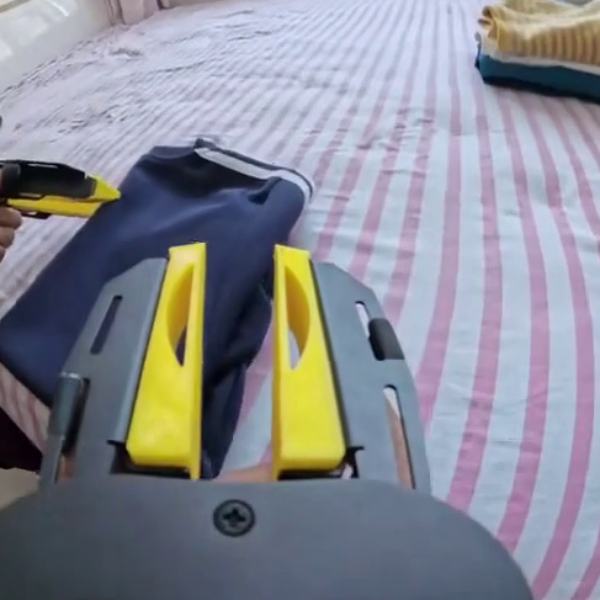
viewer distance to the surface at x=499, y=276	265 millimeters
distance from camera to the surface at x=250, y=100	556 millimeters
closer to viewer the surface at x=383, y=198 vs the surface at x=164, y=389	the surface at x=164, y=389
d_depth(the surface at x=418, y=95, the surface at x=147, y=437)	414 millimeters
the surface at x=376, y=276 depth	291 millimeters
